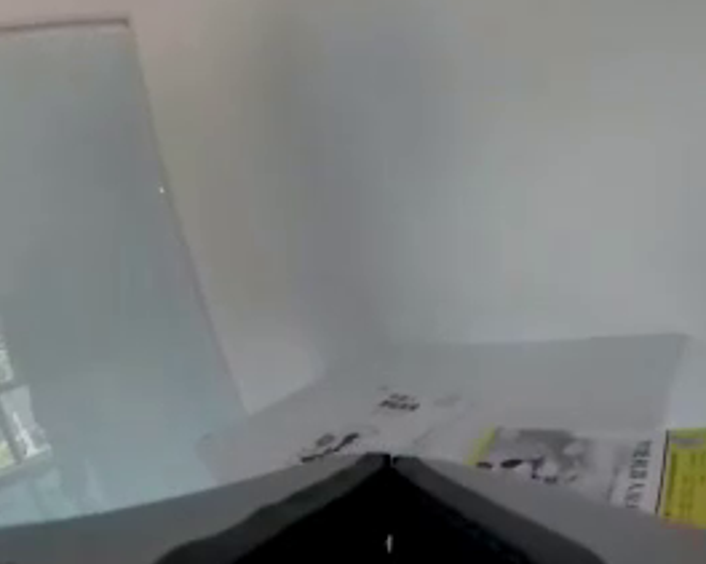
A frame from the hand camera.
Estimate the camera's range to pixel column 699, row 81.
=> Looks like 0.38 m.
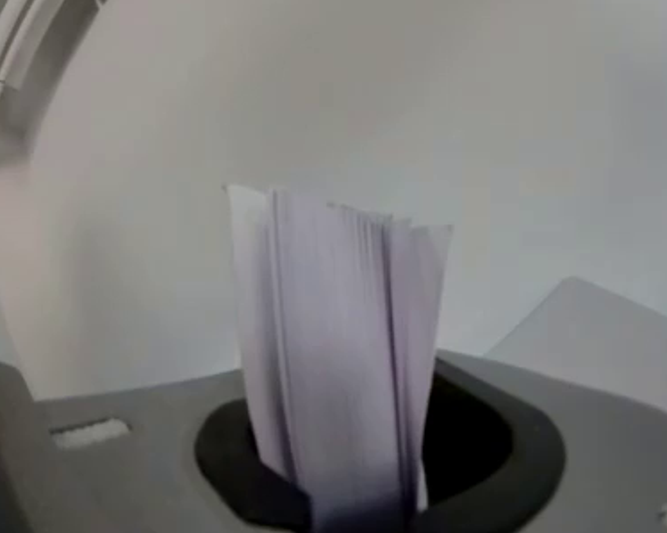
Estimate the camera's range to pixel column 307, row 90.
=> Looks like 0.47 m.
